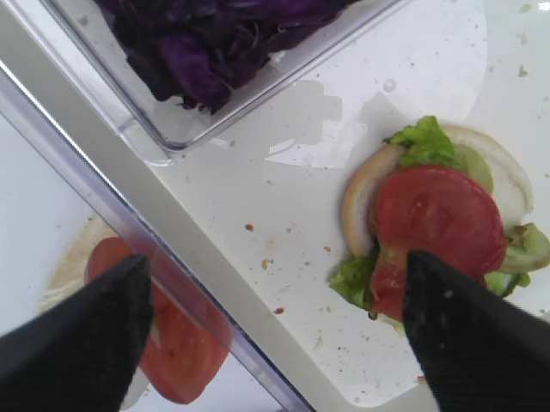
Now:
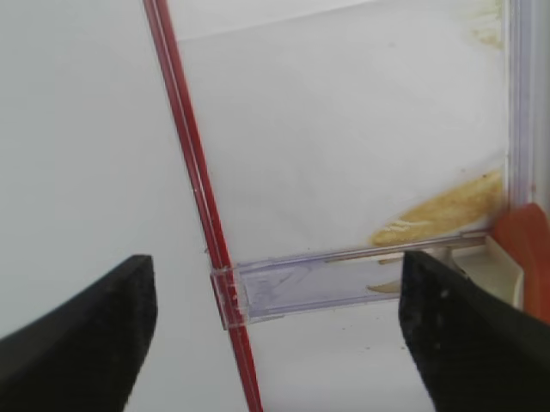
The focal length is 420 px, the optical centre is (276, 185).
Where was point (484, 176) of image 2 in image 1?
[90, 219]
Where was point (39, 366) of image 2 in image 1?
on the gripper
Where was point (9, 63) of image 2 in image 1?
out of view
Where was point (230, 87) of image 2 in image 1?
out of view
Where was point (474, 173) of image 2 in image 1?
[79, 221]
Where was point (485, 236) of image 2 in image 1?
hidden
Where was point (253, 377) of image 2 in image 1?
out of view
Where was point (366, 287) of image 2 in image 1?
hidden
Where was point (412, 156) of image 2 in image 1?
[10, 233]
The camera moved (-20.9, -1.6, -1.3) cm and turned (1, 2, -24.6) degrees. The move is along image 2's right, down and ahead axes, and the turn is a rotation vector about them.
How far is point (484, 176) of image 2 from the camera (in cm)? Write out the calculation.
In image 1: (90, 219)
Lens distortion: small
With the camera's turn undone = (90, 219) rotated by (-1, -2, 24.6) degrees = (74, 142)
Shift in x = 74 - 484 = -410 px
Pixels from centre = 74 - 276 = -202 px
Depth = (focal length * move right - pixels from centre * move ahead) / shift = (420 * (-20.9) - (-202) * (-1.3)) / (-410) = (-8778 - 262.6) / (-410) = -9040.6 / (-410) = 22.1 cm
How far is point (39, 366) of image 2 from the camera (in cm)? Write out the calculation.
In image 1: it moves with the camera, so can't triangulate
Depth by eye ~ 6.5 cm
